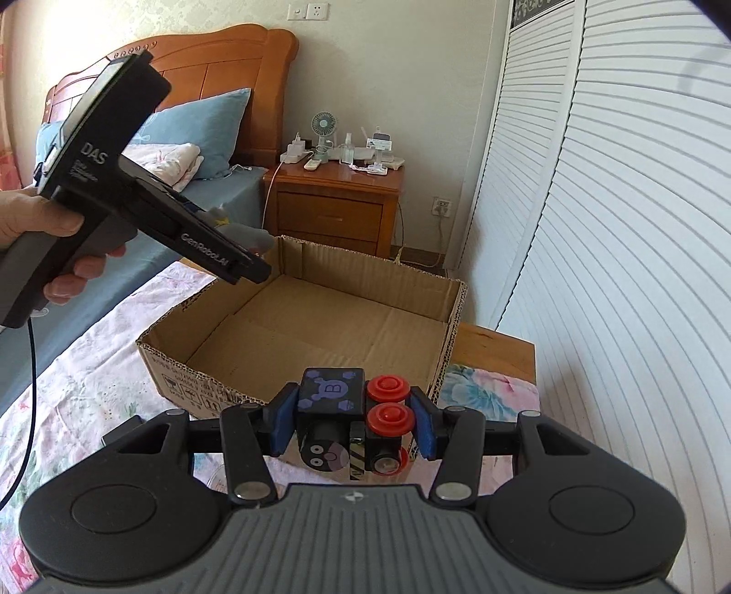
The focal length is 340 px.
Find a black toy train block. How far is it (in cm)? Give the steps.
Position in the image: (354, 421)
Edge pixels: (296, 416), (410, 430)
Size in pixels = √((410 - 296)² + (430 - 416)²) = 115 px
True size ≈ 4.1 cm
Distance = focal length × true size / size in pixels = 340 × 4.1 / 115 = 12.1 cm
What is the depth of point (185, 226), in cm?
15.6
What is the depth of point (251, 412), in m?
0.10
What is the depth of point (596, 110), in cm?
37.2
